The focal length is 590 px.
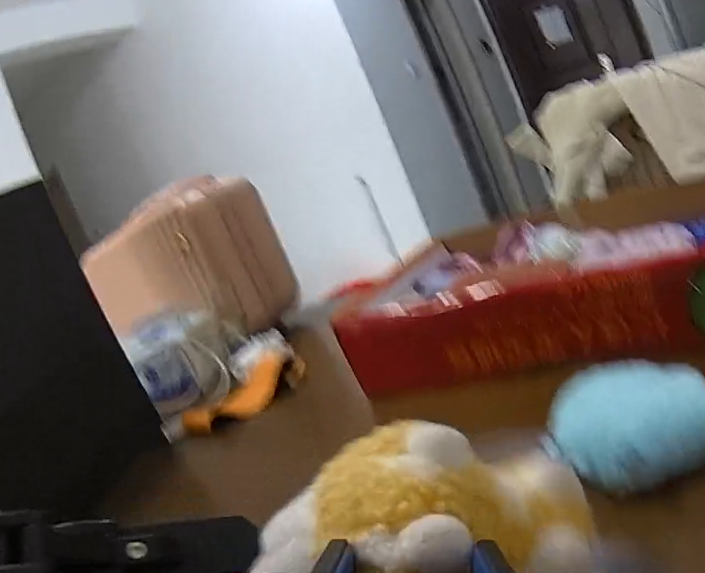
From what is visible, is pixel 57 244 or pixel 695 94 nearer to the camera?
pixel 57 244

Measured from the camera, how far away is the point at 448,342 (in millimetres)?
406

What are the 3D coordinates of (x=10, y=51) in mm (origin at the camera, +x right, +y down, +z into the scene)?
(-1939, -1440, 2782)

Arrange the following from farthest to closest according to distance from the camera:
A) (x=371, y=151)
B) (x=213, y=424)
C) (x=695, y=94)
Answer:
(x=371, y=151)
(x=695, y=94)
(x=213, y=424)

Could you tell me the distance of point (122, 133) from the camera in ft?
12.706

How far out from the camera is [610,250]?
45.2cm

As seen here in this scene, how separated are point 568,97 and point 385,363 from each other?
0.932 meters

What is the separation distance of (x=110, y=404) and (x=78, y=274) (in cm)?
14.8

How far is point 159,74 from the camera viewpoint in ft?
11.563

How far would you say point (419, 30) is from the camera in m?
3.693

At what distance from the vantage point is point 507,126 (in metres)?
4.390

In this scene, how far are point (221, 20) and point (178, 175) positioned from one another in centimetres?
109.3

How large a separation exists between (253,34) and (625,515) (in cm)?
331.1

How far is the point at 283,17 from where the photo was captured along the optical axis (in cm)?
294.9

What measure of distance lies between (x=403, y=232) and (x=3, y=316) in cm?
269.6

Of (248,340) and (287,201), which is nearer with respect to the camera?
(248,340)

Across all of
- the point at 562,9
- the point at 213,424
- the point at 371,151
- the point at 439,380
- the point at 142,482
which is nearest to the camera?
the point at 439,380

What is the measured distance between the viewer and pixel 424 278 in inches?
22.66

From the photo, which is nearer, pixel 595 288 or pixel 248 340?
pixel 595 288

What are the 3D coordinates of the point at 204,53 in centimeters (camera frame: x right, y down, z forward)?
(-89.3, -142.7, 329.1)

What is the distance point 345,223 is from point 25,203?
2.729 meters

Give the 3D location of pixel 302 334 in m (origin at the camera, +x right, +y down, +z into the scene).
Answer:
(-0.065, 0.062, 0.771)

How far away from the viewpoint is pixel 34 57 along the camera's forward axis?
120.65 inches
